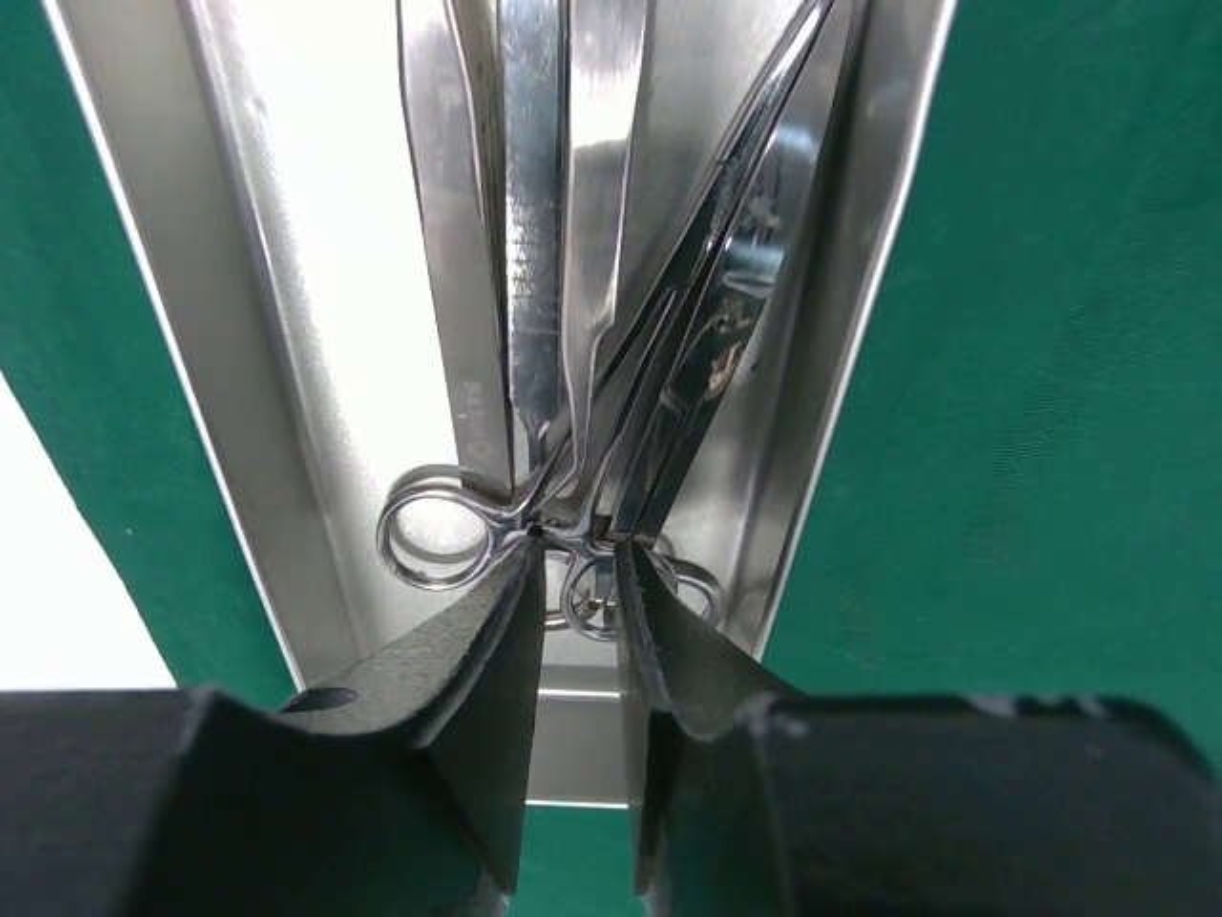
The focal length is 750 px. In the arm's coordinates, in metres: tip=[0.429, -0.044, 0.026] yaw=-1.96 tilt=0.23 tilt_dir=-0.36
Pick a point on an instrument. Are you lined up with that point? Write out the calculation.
Instrument: pixel (659, 390)
Spot straight below the gripper: (582, 544)
Error right in the image ≈ 0.015 m
Error up in the image ≈ 0.038 m
Image right, in the arm's axes = (cos(yaw), sin(yaw)) = (cos(-1.96), sin(-1.96)) = (-0.379, -0.925)
Image up, in the arm's axes = (-sin(yaw), cos(yaw)) = (0.925, -0.379)
Move = error right * image right + error up * image up = 0.015 * (-0.379, -0.925) + 0.038 * (0.925, -0.379) = (0.029, -0.028) m
New position = tip + move = (0.429, -0.044) + (0.029, -0.028) = (0.458, -0.072) m
Distance to move = sqrt(0.029^2 + (-0.028)^2) = 0.040 m
Lined up (within 0.02 m)? 0.040 >= 0.02, so no
